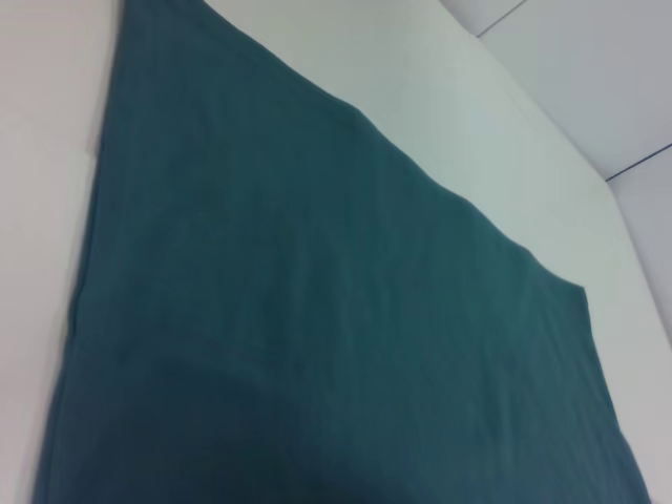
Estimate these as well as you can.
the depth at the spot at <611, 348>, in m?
That's 0.677 m.

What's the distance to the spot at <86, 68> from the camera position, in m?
0.298 m, roughly.

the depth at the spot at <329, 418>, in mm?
304 mm or so.

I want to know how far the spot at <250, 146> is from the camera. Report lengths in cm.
The camera is 35.8 cm from the spot at <250, 146>.

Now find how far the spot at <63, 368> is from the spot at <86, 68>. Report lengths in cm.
I get 14.8 cm.

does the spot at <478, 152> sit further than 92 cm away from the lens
Nope

